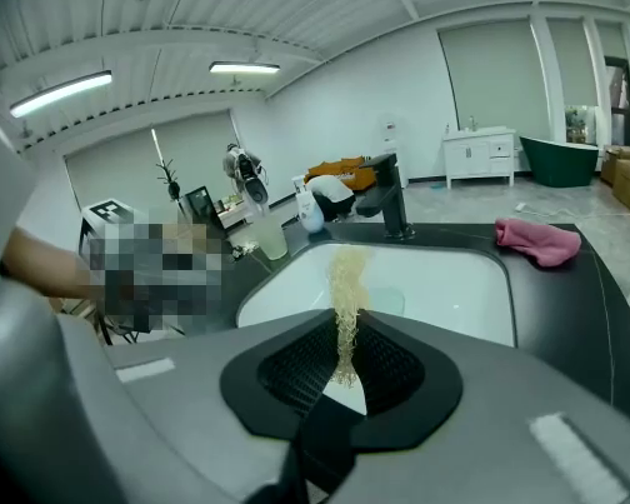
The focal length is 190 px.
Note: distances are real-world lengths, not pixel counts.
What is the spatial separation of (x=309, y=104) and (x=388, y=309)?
448.0 cm

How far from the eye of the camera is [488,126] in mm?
1716

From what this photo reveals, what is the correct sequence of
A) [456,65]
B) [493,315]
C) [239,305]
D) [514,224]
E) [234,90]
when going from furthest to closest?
[234,90] → [456,65] → [239,305] → [514,224] → [493,315]

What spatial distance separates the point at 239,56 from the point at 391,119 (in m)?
2.775

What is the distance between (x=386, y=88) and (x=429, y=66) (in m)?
0.804

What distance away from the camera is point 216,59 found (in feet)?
6.136

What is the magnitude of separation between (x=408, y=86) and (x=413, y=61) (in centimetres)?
43.5

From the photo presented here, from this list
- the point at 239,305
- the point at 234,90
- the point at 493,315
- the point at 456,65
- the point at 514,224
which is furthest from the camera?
the point at 234,90

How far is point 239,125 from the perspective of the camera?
146.74 inches

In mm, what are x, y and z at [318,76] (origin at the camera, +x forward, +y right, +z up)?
(2860, -79, 3517)

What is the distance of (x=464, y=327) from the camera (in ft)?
0.650

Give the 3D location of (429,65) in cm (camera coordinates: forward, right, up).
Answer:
(166.0, 166.1, 280.5)

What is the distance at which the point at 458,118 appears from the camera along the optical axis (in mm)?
1935

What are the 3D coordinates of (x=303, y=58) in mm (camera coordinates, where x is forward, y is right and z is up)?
(2244, -361, 3271)

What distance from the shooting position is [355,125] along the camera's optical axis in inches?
119.40

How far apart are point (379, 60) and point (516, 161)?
2.844 m

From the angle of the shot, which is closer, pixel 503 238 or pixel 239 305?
pixel 503 238

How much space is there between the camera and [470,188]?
6.669ft

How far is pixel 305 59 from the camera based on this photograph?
90.55 inches

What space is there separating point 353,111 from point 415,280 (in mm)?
3765

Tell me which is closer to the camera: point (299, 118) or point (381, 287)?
point (381, 287)

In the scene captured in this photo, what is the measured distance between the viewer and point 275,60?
95.63 inches

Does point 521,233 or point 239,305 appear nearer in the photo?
point 521,233
